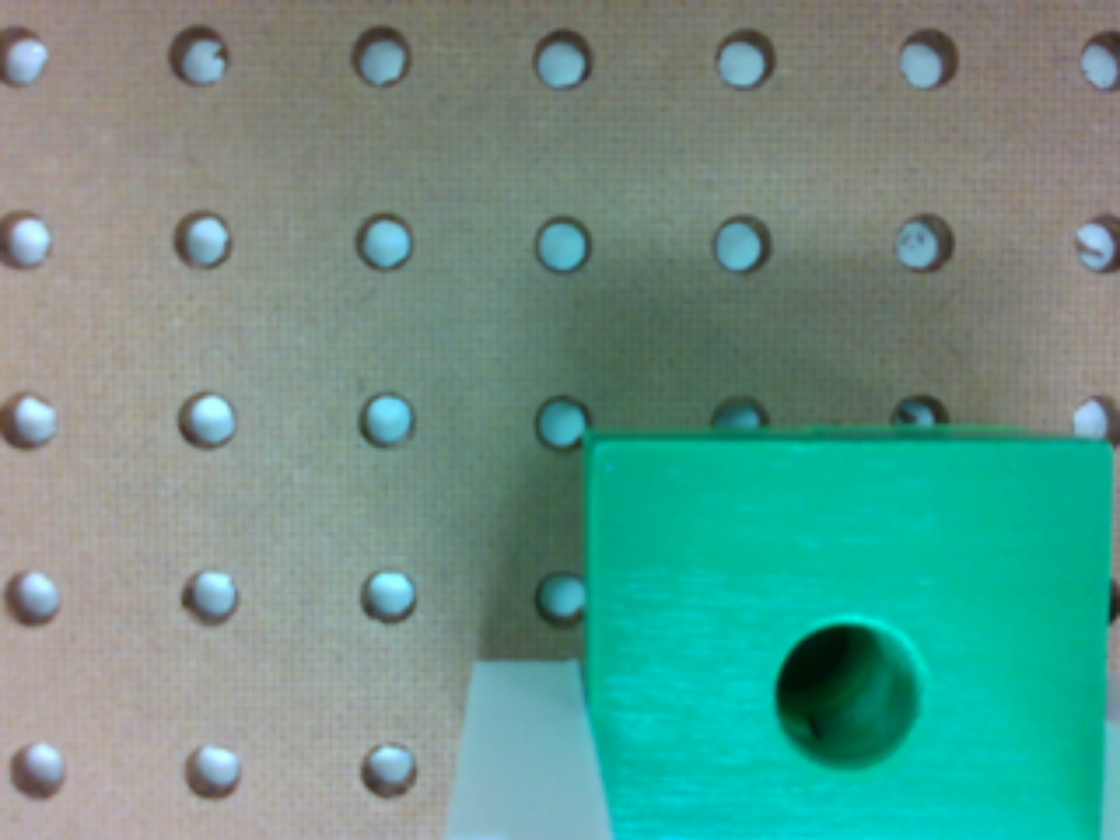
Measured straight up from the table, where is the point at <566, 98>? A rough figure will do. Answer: 0mm
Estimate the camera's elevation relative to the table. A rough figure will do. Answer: 153mm
